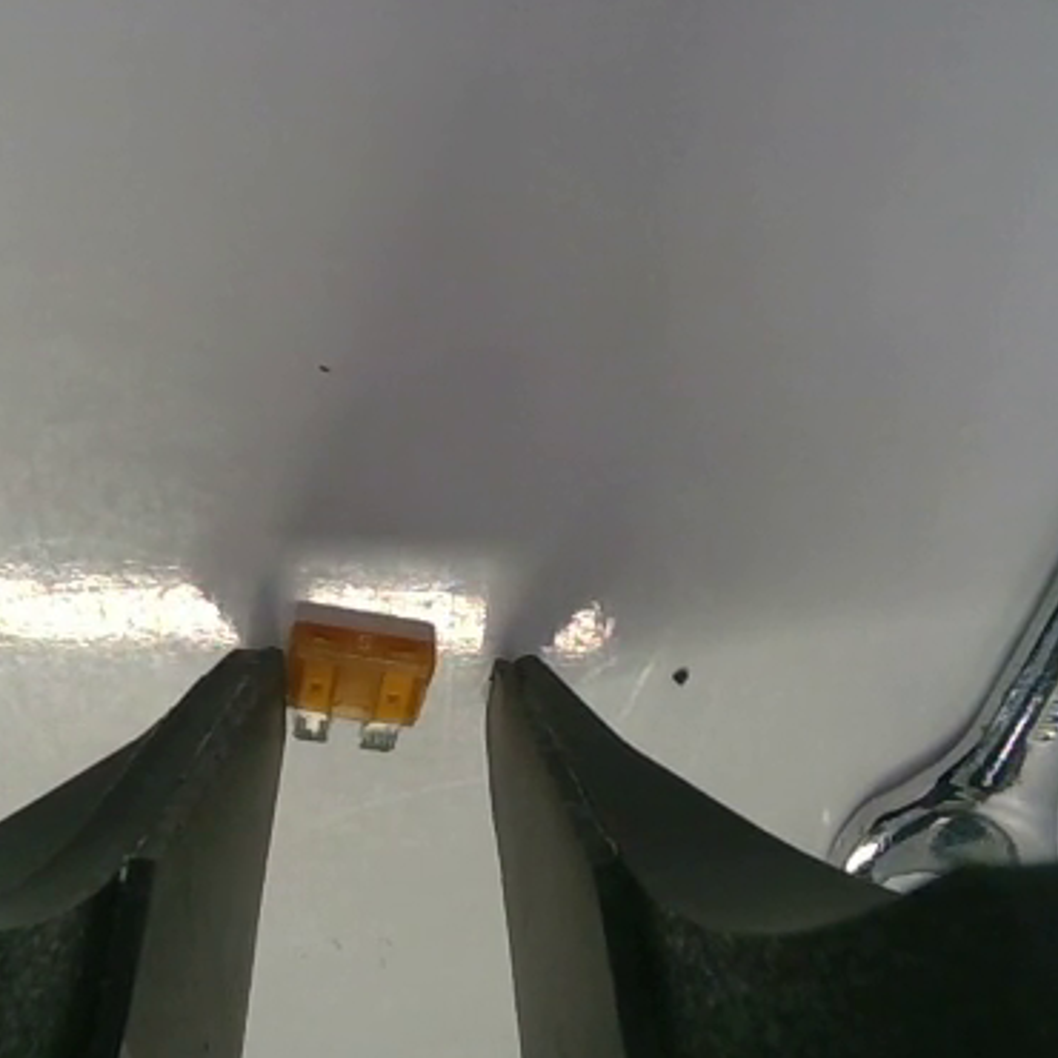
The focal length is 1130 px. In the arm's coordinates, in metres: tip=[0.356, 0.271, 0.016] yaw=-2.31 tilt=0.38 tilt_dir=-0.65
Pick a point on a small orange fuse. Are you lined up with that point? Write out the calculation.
Small orange fuse: pixel (361, 664)
Spot straight below the gripper: (363, 672)
Gap right in the image ≈ 0.000 m
Gap up in the image ≈ 0.001 m
Image right, in the arm's axes = (cos(yaw), sin(yaw)) = (cos(-2.31), sin(-2.31)) = (-0.674, -0.739)
Image up, in the arm's axes = (-sin(yaw), cos(yaw)) = (0.739, -0.674)
Move = gap right × image right + gap up × image up = 0.000 × (-0.674, -0.739) + 0.001 × (0.739, -0.674) = (0.001, -0.001) m
New position = tip + move = (0.356, 0.271) + (0.001, -0.001) = (0.357, 0.270) m
Distance to move = √(0.001² + (-0.001)²) = 0.001 m
Lined up (within 0.02 m)? 0.001 < 0.02, so yes
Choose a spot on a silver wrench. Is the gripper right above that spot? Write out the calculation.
Silver wrench: pixel (979, 804)
Spot straight below the gripper: (363, 672)
Gap right in the image ≈ 0.088 m
Gap up in the image ≈ -0.024 m
Image right, in the arm's axes = (cos(yaw), sin(yaw)) = (cos(-2.31), sin(-2.31)) = (-0.674, -0.739)
Image up, in the arm's axes = (-sin(yaw), cos(yaw)) = (0.739, -0.674)
Move = gap right × image right + gap up × image up = 0.088 × (-0.674, -0.739) + (-0.024) × (0.739, -0.674) = (-0.077, -0.049) m
New position = tip + move = (0.356, 0.271) + (-0.077, -0.049) = (0.279, 0.222) m
Distance to move = √((-0.077)² + (-0.049)²) = 0.091 m
Lined up (within 0.02 m)? 0.091 ≥ 0.02, so no
